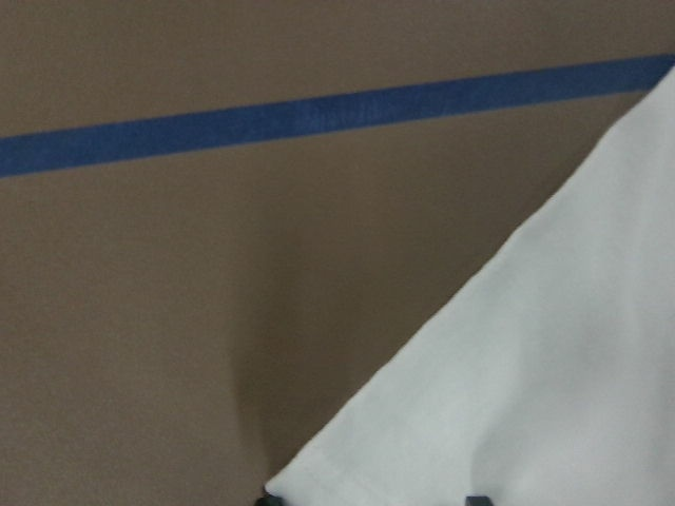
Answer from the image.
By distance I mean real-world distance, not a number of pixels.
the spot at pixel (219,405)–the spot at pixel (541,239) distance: 11 centimeters
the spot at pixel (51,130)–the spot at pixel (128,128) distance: 2 centimeters
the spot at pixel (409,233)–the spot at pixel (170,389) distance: 8 centimeters
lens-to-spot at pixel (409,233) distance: 14 centimeters
